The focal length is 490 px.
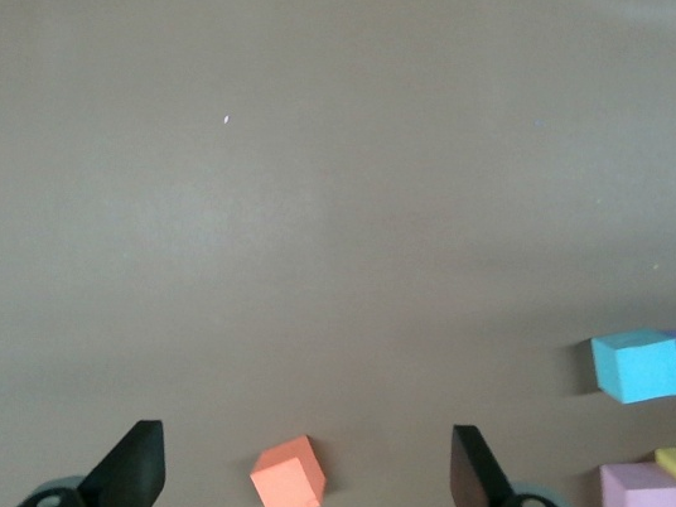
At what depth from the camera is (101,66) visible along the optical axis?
0.586 meters

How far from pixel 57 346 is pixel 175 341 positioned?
0.155 meters

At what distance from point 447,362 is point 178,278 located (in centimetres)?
33.7

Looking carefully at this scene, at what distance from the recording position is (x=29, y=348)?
61.1 centimetres

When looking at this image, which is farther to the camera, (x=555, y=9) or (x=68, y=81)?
(x=68, y=81)

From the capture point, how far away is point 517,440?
22.42 inches

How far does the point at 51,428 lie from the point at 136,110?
1.360 feet

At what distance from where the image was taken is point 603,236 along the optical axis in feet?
1.808

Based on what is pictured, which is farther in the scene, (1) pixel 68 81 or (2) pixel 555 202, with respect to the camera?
(1) pixel 68 81

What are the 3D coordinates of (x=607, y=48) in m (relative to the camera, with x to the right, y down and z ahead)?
(0.298, -0.227, 0.540)

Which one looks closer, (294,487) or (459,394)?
(294,487)

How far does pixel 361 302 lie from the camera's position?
575mm

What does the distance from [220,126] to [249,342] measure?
0.259 metres

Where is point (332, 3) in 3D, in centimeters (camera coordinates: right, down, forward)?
(-0.6, -28.5, 56.1)

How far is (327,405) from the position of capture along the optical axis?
0.585 metres

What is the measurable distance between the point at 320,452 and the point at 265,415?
0.266 ft

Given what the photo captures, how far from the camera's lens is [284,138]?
1.880 feet

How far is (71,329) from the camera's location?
0.606m

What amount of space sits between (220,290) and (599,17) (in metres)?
0.530

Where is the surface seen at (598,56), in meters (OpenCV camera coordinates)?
(0.289, -0.219, 0.542)

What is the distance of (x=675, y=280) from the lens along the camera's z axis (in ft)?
1.797
